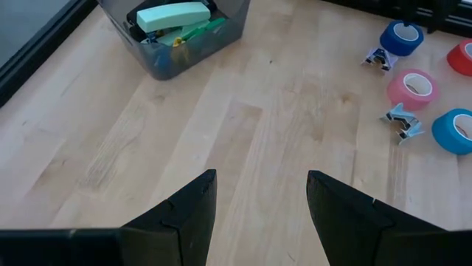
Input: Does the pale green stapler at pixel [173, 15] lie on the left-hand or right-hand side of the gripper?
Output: left
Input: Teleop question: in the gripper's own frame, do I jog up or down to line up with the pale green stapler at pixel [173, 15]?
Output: up
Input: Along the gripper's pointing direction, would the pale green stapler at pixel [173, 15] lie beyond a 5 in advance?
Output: yes
